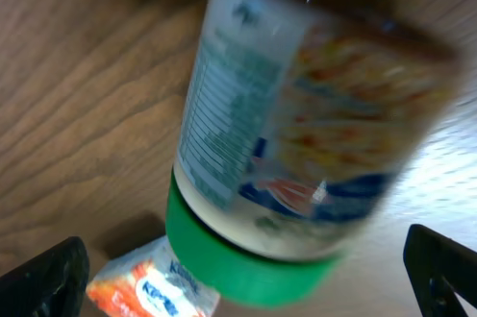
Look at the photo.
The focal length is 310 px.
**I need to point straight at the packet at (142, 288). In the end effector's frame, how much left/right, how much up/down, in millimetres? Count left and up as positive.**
[57, -81]

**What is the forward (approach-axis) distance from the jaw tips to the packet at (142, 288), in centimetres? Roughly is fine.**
6

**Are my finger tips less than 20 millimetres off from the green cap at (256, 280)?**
yes

